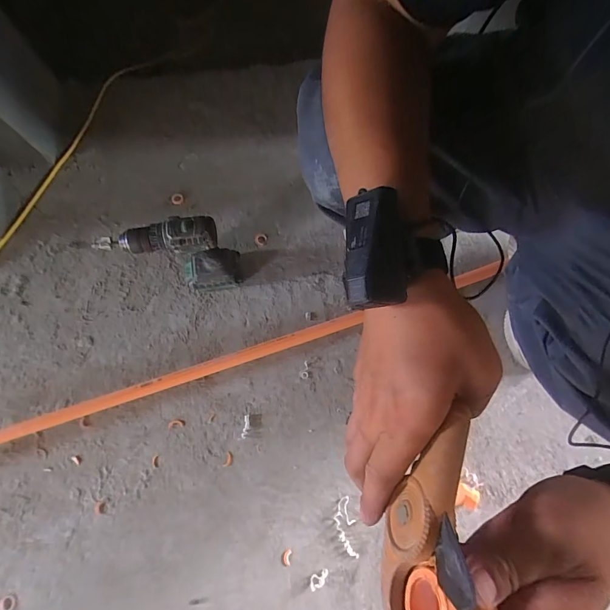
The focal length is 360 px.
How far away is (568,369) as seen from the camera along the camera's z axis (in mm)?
420

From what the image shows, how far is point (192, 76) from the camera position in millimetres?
841

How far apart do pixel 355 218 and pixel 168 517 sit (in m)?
0.695

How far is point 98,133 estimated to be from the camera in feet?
2.863

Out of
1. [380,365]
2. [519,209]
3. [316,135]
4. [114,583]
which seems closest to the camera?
[380,365]

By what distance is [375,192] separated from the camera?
214 mm

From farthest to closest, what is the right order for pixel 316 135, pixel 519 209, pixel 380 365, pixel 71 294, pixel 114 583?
pixel 71 294, pixel 114 583, pixel 519 209, pixel 316 135, pixel 380 365

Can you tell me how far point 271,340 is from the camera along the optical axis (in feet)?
2.395

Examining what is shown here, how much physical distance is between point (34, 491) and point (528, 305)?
0.949 m

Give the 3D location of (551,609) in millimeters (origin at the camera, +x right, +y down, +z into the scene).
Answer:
(130, 161, 191)

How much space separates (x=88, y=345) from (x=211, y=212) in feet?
1.260

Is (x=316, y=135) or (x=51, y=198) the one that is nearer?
(x=316, y=135)

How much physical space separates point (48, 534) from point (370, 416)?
2.449ft

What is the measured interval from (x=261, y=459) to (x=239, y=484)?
0.060 meters

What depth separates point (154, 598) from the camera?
63.8 cm

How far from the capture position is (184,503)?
26.57 inches

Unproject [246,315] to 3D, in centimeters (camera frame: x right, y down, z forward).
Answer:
(-12.2, 2.1, 76.3)

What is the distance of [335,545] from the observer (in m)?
0.657

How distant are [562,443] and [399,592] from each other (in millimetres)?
662

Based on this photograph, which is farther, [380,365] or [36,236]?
[36,236]

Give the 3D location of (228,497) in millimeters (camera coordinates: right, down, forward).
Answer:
(-143, 360, 677)

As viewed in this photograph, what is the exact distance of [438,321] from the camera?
0.220 metres

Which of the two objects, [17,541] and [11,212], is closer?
[17,541]
